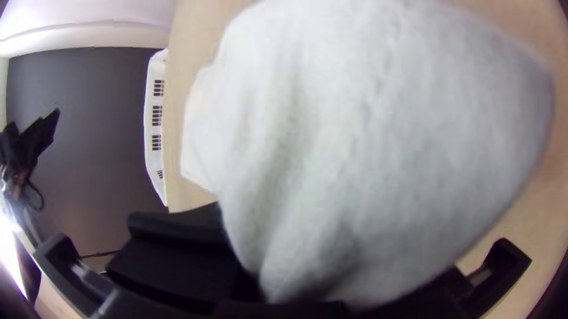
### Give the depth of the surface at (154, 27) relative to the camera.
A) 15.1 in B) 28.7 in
B

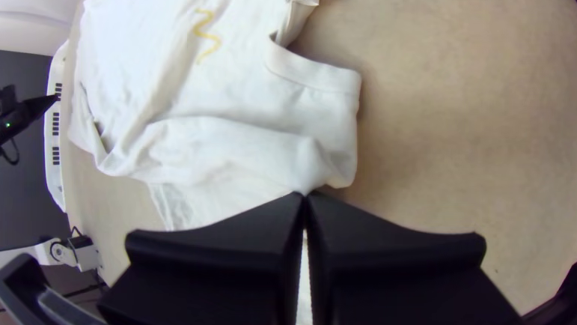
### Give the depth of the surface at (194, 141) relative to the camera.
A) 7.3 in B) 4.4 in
A

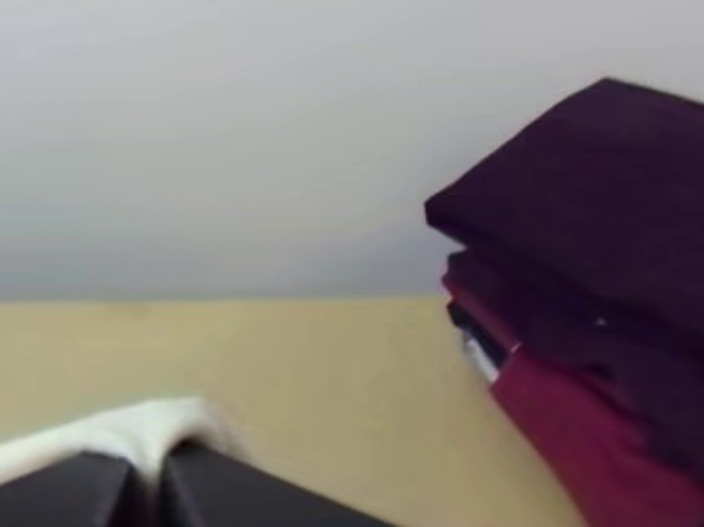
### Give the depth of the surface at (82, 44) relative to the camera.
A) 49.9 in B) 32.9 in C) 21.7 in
C

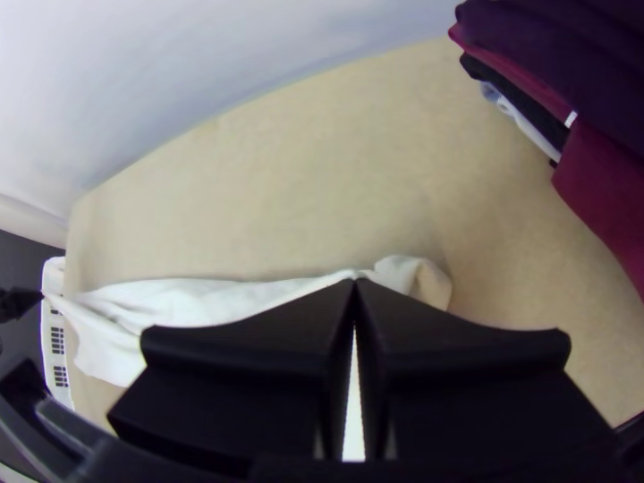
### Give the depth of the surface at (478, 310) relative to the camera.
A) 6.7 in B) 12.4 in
A

